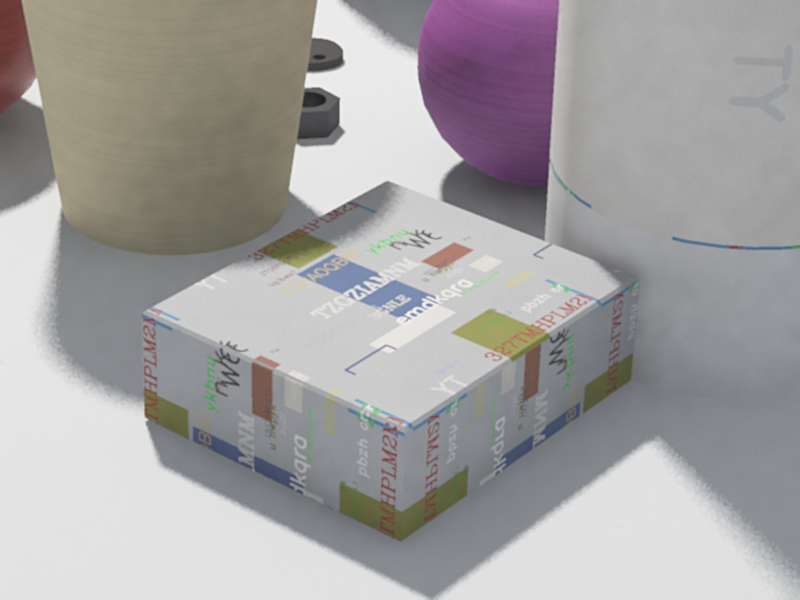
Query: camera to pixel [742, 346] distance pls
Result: 22.8 inches
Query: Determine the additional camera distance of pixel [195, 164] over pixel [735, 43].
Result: 3.2 inches
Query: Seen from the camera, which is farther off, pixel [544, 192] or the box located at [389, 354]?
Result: Pixel [544, 192]
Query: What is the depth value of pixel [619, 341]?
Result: 22.9 inches
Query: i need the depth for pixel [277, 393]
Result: 21.2 inches
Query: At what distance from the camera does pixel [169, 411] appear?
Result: 22.2 inches
